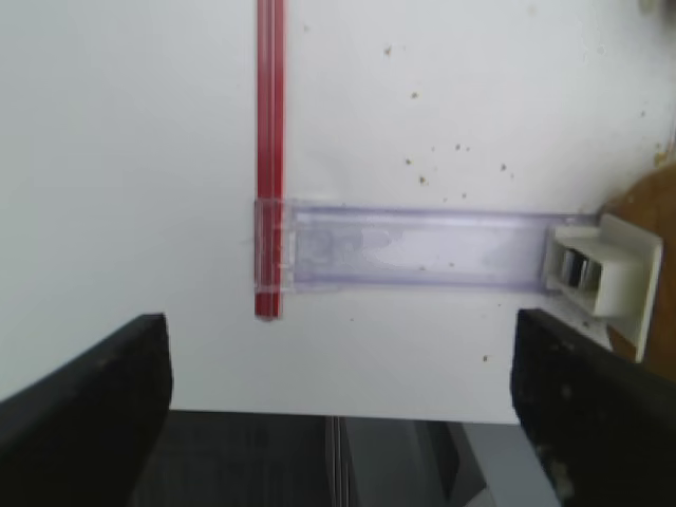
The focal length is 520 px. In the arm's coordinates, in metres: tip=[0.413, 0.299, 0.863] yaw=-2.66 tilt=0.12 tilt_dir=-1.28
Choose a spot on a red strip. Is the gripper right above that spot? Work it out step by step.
Red strip: pixel (270, 250)
Spot straight below the gripper: (333, 235)
Error right in the image ≈ -0.026 m
Error up in the image ≈ -0.007 m
Image right, in the arm's axes = (cos(yaw), sin(yaw)) = (cos(-2.66), sin(-2.66)) = (-0.886, -0.463)
Image up, in the arm's axes = (-sin(yaw), cos(yaw)) = (0.463, -0.886)
Move = error right · image right + error up · image up = -0.026 · (-0.886, -0.463) + (-0.007) · (0.463, -0.886) = (0.020, 0.018) m
Goal = tip + move = (0.413, 0.299) + (0.020, 0.018) = (0.433, 0.317) m
Distance to move = √(0.020² + 0.018²) = 0.027 m
Lined up (within 0.02 m)? 0.027 ≥ 0.02, so no
